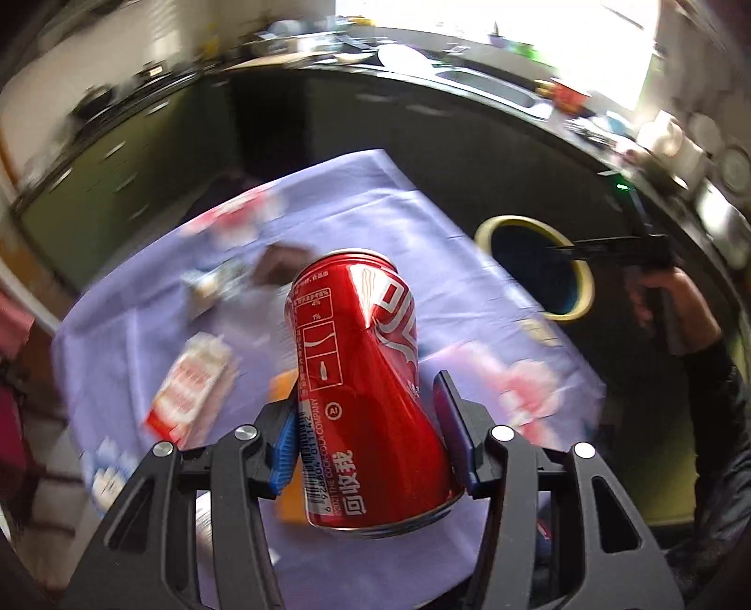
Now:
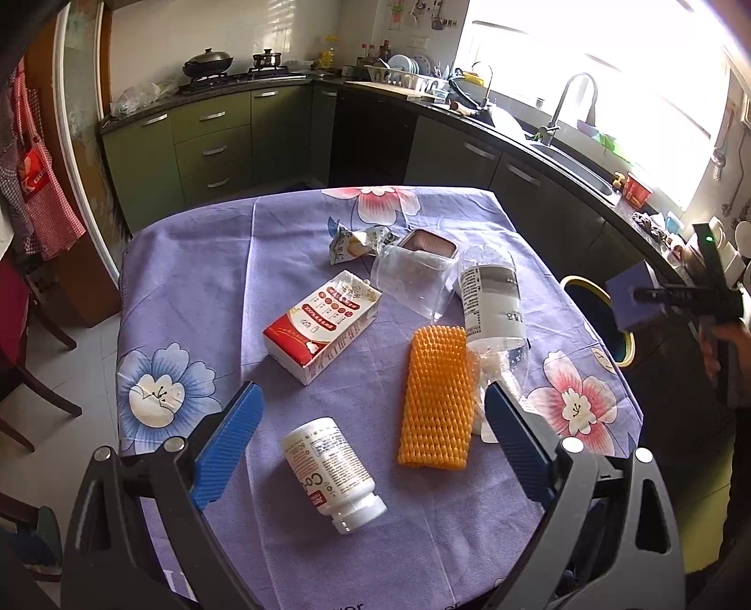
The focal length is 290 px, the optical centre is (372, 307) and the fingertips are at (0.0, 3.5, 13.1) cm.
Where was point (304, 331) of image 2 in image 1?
[172, 415]
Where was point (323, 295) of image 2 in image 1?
[180, 370]
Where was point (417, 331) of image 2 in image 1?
[276, 379]
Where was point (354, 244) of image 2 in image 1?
[202, 294]
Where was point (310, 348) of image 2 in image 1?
[180, 430]
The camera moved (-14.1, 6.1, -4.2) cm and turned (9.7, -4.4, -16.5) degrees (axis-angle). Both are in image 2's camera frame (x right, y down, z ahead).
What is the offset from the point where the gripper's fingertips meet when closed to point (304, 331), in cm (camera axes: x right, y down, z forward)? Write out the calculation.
Match in image 1: (172, 415)
Lens distortion: too large to triangulate
Depth ≈ 25.0 cm
Right of the camera = (x - centre x) · depth / focal length = (304 - 372) · 25.0 / 290 = -5.9 cm
Down from the camera = (y - centre y) · depth / focal length = (331 - 307) · 25.0 / 290 = 2.1 cm
Offset = (right, down, depth) - fingertips = (-5.9, 2.1, 25.0) - (0.0, 3.5, 13.1) = (-5.9, -1.4, 11.9) cm
Would closing now pinch that exact spot? no
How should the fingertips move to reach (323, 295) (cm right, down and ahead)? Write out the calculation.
Match in image 1: (180, 370)
Lens distortion: too large to triangulate
Depth ≈ 28.0 cm
Right of the camera = (x - centre x) · depth / focal length = (323 - 372) · 28.0 / 290 = -4.7 cm
Down from the camera = (y - centre y) · depth / focal length = (295 - 307) · 28.0 / 290 = -1.2 cm
Offset = (right, down, depth) - fingertips = (-4.7, -1.2, 28.0) - (0.0, 3.5, 13.1) = (-4.7, -4.7, 14.9) cm
Would closing now pinch that exact spot? no
